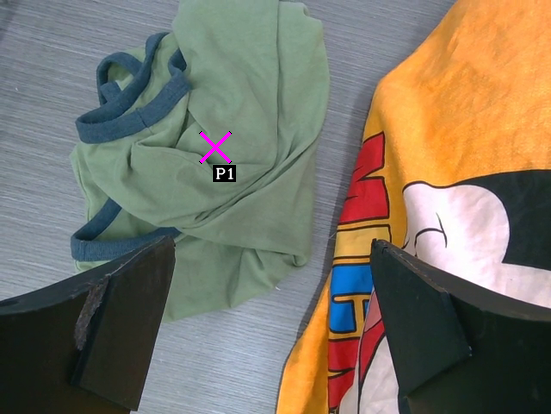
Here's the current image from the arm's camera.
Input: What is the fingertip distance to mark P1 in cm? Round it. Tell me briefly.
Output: 15 centimeters in a straight line.
